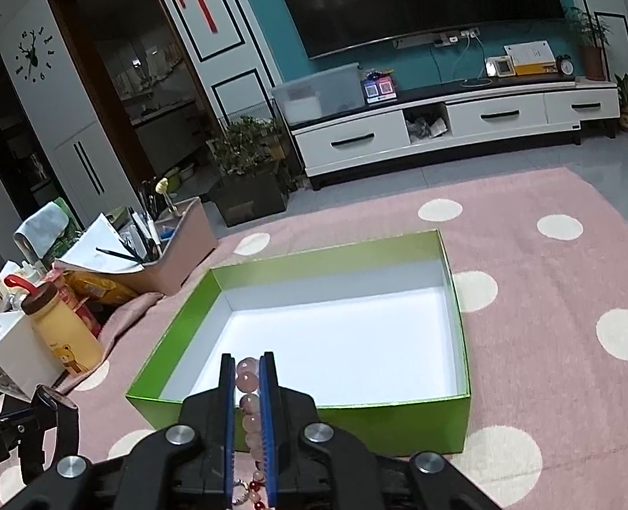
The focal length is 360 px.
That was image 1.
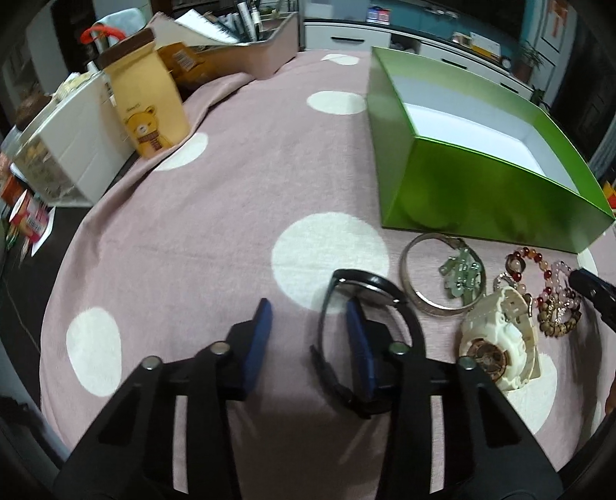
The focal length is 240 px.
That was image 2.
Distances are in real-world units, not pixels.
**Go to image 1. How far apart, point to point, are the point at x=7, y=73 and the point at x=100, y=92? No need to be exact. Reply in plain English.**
That's roughly 1115 millimeters.

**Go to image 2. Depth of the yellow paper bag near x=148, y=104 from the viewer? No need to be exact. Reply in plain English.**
157 millimeters or so.

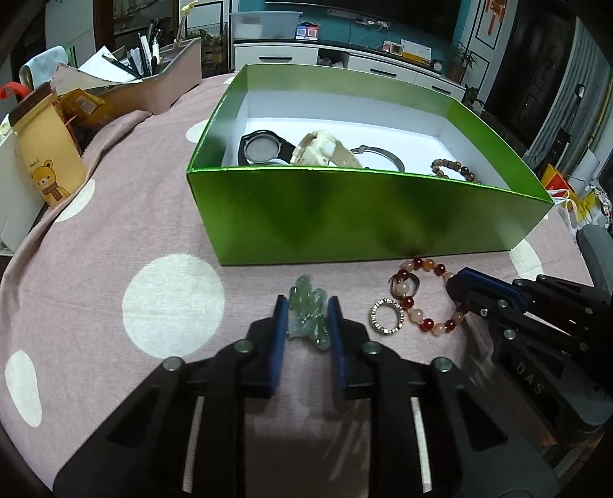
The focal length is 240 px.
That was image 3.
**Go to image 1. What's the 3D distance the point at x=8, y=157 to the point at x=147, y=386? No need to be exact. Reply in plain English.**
Around 4021 millimeters, point to point.

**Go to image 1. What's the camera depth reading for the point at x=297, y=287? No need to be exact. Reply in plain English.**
417 millimeters.

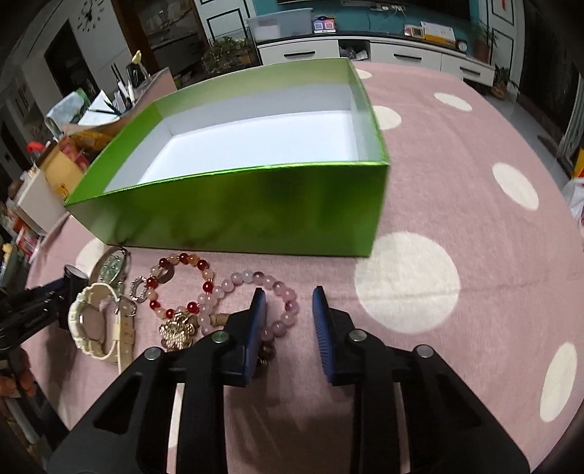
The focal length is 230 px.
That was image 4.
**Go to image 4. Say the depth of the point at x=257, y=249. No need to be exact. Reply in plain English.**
The camera is 146 millimeters from the point at x=257, y=249.

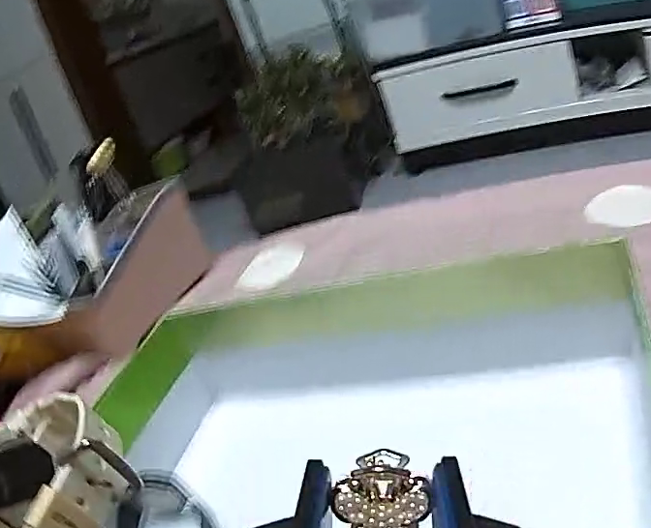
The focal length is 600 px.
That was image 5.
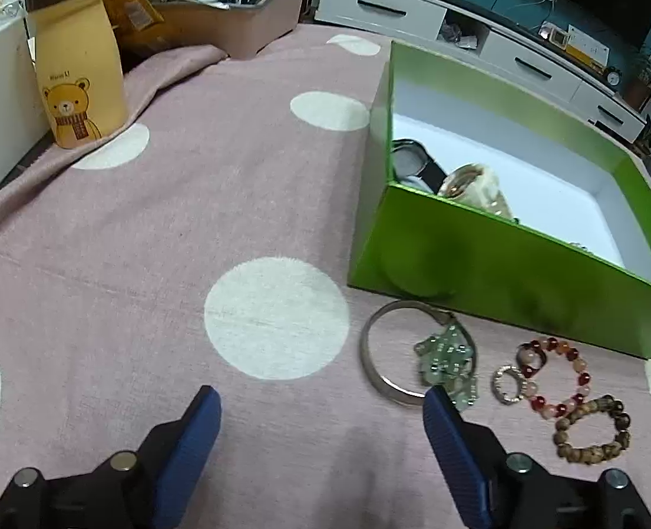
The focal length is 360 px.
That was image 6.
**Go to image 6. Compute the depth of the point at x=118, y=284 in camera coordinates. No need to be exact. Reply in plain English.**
Estimated at 168 millimeters.

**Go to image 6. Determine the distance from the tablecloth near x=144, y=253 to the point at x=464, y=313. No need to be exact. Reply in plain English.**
Looks like 183 millimeters.

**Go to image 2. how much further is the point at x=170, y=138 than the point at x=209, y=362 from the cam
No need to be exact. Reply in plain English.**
Approximately 129 millimeters.

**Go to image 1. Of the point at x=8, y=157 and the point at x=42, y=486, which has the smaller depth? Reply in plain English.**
The point at x=42, y=486 is nearer the lens.

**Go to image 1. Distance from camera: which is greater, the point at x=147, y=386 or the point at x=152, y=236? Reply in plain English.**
The point at x=152, y=236, I'd say.

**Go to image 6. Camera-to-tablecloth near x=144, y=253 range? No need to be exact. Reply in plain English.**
About 182 millimeters.

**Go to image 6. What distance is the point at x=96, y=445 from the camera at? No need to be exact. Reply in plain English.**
119 millimeters from the camera.

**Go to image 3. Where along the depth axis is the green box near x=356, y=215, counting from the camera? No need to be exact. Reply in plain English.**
Approximately 111 millimeters.

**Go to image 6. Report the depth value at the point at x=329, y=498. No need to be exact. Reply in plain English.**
128 millimeters from the camera.

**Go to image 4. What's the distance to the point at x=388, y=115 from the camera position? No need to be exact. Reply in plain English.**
227 millimeters or so.

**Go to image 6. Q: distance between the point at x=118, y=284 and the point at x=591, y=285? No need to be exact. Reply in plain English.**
The distance is about 250 millimeters.

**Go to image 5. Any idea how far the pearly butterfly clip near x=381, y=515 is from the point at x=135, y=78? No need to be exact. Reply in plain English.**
Looks like 3310 millimeters.

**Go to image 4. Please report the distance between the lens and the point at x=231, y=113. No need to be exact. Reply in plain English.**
Roughly 260 millimeters from the viewpoint.

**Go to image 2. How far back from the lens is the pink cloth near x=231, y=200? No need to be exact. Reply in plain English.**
Roughly 167 millimeters.

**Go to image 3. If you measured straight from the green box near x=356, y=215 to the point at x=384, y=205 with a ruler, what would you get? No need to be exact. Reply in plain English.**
Estimated: 14 millimeters.

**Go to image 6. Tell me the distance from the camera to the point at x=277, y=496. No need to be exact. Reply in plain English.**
That's 125 millimeters.

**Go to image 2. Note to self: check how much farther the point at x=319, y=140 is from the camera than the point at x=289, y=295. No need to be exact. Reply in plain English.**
I'd say 71 millimeters.

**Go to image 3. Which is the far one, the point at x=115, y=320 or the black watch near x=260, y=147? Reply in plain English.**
The black watch near x=260, y=147 lies farther out.

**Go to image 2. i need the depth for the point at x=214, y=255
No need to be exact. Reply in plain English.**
Approximately 144 millimeters.

